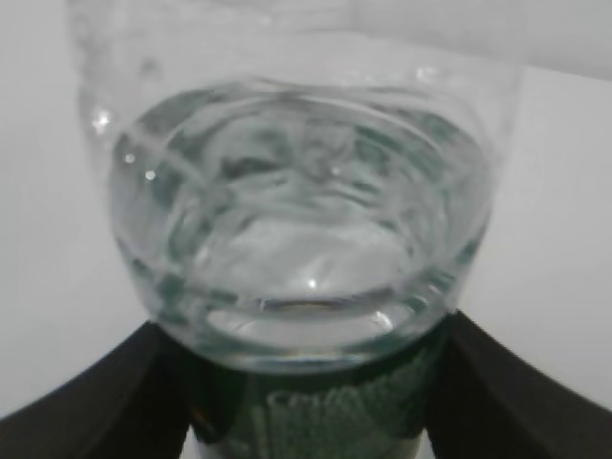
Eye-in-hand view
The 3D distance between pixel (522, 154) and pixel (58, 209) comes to 23.2 centimetres.
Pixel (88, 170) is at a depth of 23.9 centimetres.
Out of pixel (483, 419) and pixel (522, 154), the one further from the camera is pixel (522, 154).
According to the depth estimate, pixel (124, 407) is 7.1 centimetres from the camera.
